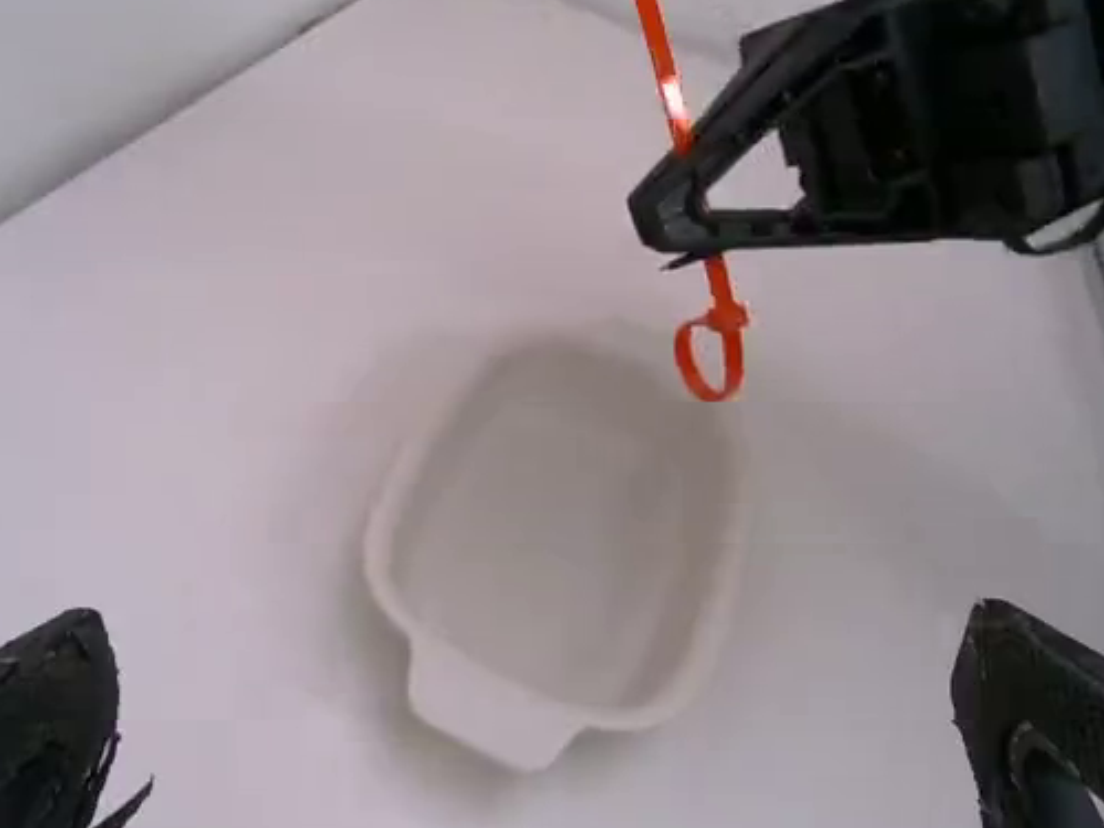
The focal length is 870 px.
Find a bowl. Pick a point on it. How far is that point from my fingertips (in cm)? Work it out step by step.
Where the fingertips would meet: at (537, 652), depth ~ 9.5 cm
Bowl: at (471, 683), depth ~ 29.7 cm
Ahead = object depth - fingertip depth = 29.7 - 9.5 = 20.2 cm
Right of the fingertips ~ -2.2 cm
Down from the fingertips ~ 8.4 cm
Total distance = sqrt(ahead**2 + right**2 + down**2) = sqrt(20.2**2 + (-2.2)**2 + 8.4**2) = 22.0 cm
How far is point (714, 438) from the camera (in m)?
0.426
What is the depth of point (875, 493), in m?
0.473
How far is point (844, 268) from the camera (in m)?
0.636
